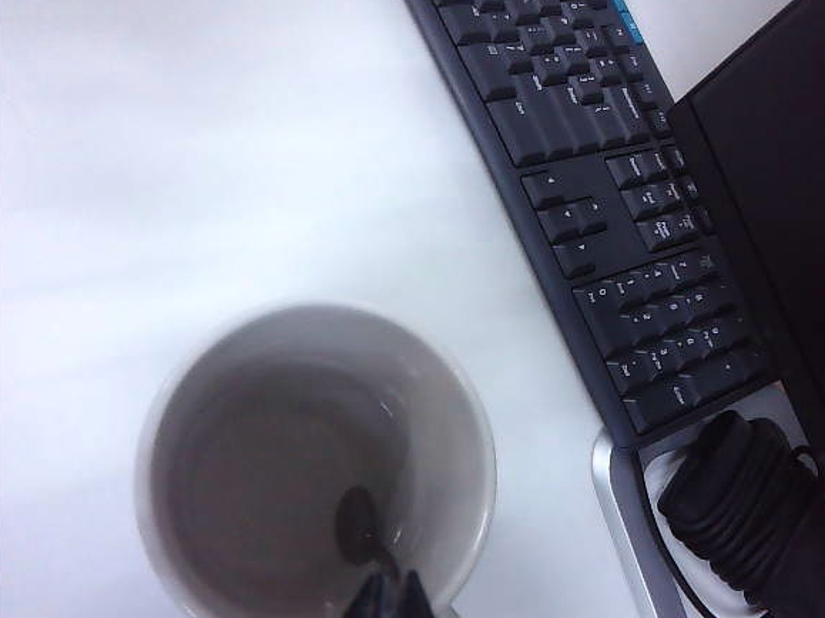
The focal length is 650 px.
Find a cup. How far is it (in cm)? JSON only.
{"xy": [319, 400], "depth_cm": 21.7}
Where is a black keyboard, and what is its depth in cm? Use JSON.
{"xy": [550, 70], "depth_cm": 35.5}
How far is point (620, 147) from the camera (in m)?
0.36
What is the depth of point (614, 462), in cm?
31.8
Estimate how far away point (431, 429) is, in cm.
18.7
